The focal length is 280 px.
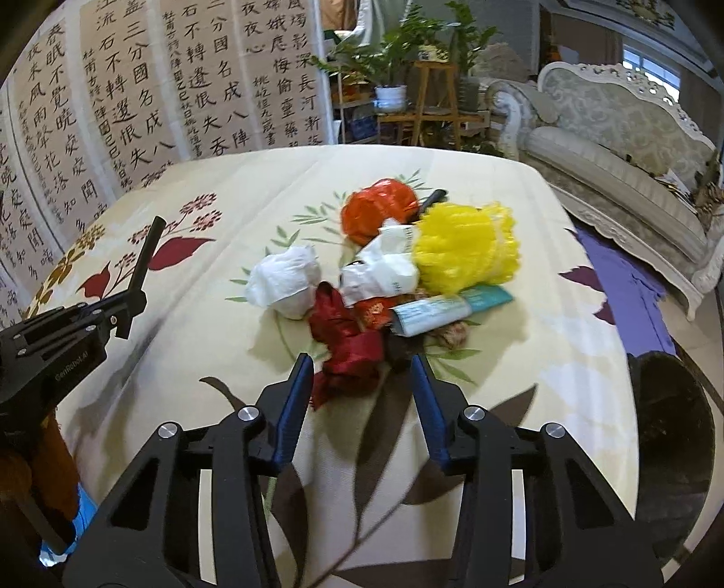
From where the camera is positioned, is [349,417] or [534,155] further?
[534,155]

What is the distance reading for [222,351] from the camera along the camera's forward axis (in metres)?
0.161

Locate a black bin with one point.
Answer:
(670, 430)

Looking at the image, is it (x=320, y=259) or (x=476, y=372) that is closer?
(x=476, y=372)

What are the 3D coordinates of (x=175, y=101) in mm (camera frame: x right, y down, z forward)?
(-652, -662, 633)

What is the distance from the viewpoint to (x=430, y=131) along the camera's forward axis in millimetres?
1245

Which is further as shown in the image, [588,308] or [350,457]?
[588,308]

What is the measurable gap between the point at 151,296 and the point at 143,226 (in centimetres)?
18.4

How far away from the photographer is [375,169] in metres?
0.329

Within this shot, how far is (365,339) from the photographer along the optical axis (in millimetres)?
131

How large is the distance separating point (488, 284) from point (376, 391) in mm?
97

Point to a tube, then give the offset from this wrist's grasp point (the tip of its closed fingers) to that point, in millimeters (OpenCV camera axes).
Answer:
(435, 310), offset (35, -27, 10)

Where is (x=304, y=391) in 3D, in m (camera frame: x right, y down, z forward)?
(-0.023, 0.038, 0.102)

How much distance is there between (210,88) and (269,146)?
0.367 meters

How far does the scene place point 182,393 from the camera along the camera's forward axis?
5.49 inches

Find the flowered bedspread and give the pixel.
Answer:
(217, 317)

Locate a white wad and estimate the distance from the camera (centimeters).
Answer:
(285, 281), 15.4 centimeters

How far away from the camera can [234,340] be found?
0.166 metres

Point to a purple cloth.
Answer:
(634, 290)

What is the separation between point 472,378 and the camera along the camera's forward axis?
5.48 inches

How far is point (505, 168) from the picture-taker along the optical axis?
1.078 feet

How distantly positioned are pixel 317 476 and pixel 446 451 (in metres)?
0.076

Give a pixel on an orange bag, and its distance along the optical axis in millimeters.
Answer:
(378, 211), 192 millimeters
